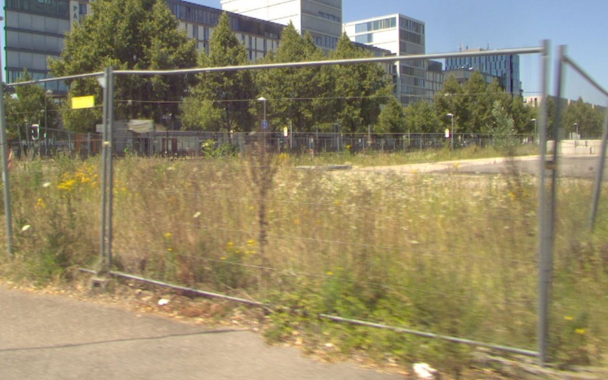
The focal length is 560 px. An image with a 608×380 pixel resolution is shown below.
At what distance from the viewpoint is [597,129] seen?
8.15 m

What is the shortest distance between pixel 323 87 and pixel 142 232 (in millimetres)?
50268

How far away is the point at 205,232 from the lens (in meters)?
5.02

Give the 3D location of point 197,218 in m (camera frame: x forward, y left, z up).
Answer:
(5.49, 1.07, -0.27)

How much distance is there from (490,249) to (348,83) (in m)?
54.1

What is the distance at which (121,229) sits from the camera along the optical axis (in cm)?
532

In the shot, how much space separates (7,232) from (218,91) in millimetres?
40828

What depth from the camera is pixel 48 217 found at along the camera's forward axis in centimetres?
590

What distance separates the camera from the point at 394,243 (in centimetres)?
601

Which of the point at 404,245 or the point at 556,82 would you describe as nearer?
the point at 556,82

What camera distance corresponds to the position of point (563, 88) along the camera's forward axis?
5.51 m

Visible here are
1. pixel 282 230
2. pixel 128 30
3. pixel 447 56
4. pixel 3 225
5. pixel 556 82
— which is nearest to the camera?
pixel 447 56

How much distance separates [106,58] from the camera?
108 feet

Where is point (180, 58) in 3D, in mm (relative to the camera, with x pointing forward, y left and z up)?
(35901, 8222, 8380)

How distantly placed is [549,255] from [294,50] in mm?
49683

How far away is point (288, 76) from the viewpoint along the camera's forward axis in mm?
51156

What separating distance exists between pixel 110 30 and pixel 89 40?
9.79 ft

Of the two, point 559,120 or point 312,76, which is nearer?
point 559,120

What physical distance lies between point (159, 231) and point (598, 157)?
22.0ft

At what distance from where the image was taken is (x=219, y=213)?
237 inches

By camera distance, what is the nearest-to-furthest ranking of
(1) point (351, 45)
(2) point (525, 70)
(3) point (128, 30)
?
(2) point (525, 70) < (3) point (128, 30) < (1) point (351, 45)

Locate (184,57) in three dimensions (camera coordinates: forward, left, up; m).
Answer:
(35.94, 8.01, 8.50)

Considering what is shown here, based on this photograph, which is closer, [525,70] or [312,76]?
[525,70]
